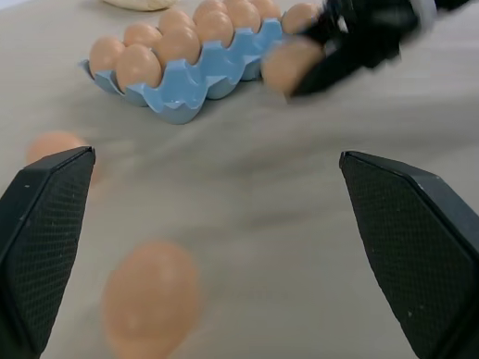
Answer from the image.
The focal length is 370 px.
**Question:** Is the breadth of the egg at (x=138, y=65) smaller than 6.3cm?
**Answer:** yes

